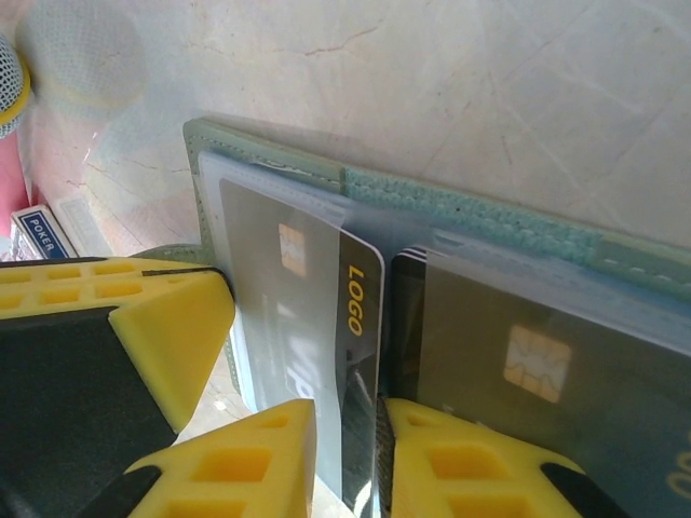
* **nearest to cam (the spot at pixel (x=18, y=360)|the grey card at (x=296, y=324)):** the spot at pixel (x=18, y=360)
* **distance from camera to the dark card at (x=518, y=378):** 0.069 metres
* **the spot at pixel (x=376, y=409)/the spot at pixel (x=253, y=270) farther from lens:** the spot at pixel (x=253, y=270)
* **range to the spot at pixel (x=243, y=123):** 0.101 metres
